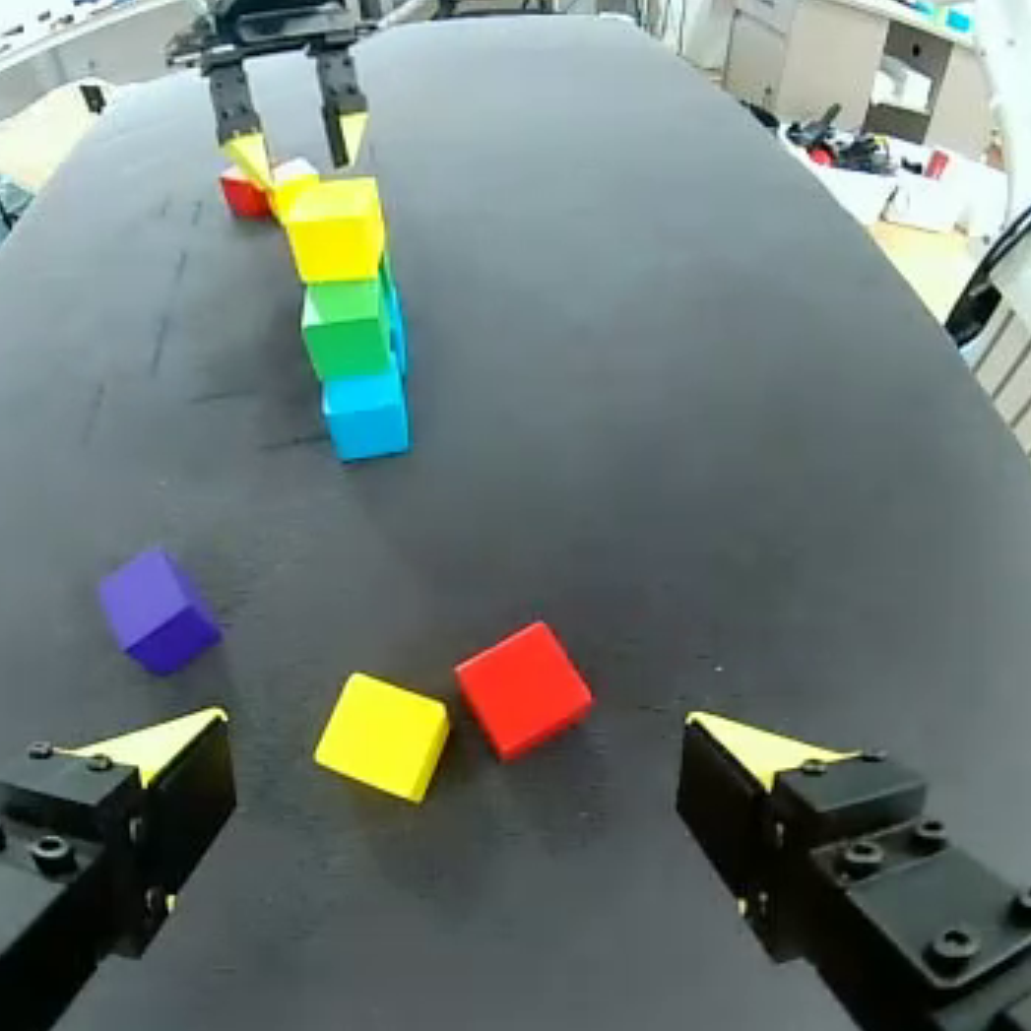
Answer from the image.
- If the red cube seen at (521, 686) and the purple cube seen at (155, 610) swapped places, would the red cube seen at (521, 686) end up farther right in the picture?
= no
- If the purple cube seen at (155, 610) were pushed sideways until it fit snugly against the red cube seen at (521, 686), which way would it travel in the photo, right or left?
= right
